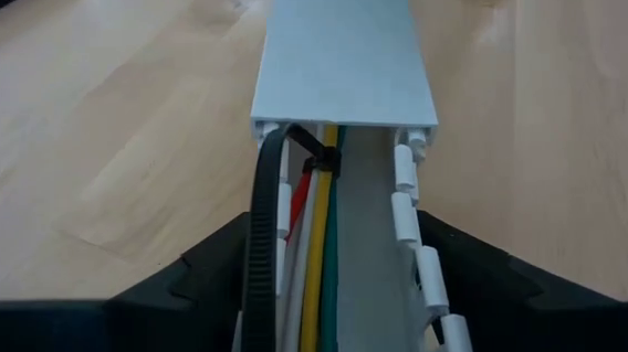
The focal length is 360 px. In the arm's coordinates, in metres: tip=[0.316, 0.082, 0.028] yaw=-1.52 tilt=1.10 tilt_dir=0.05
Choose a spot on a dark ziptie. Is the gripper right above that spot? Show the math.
Dark ziptie: pixel (271, 230)
Going straight down, the gripper lands at: (333, 257)
Gap right in the picture ≈ -0.017 m
Gap up in the picture ≈ -0.022 m (as if seen from straight overhead; perspective puts the point's pixel above the landing spot)
Picture right, in the arm's axes = (cos(yaw), sin(yaw)) = (cos(-1.52), sin(-1.52)) = (0.051, -0.999)
Picture up, in the arm's axes = (-sin(yaw), cos(yaw)) = (0.999, 0.051)
Move = gap right · picture right + gap up · picture up = -0.017 · (0.051, -0.999) + (-0.022) · (0.999, 0.051) = (-0.023, 0.016) m
New position = tip + move = (0.316, 0.082) + (-0.023, 0.016) = (0.293, 0.098) m
Distance to move = √((-0.023)² + 0.016²) = 0.028 m
Lined up (within 0.02 m)? 0.028 ≥ 0.02, so no
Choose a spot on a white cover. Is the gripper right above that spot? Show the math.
White cover: pixel (341, 42)
Going straight down, the gripper lands at: (333, 257)
Gap right in the picture ≈ 0.001 m
Gap up in the picture ≈ 0.048 m
Picture right, in the arm's axes = (cos(yaw), sin(yaw)) = (cos(-1.52), sin(-1.52)) = (0.051, -0.999)
Picture up, in the arm's axes = (-sin(yaw), cos(yaw)) = (0.999, 0.051)
Move = gap right · picture right + gap up · picture up = 0.001 · (0.051, -0.999) + 0.048 · (0.999, 0.051) = (0.048, 0.001) m
New position = tip + move = (0.316, 0.082) + (0.048, 0.001) = (0.364, 0.083) m
Distance to move = √(0.048² + 0.001²) = 0.048 m
Lined up (within 0.02 m)? 0.048 ≥ 0.02, so no
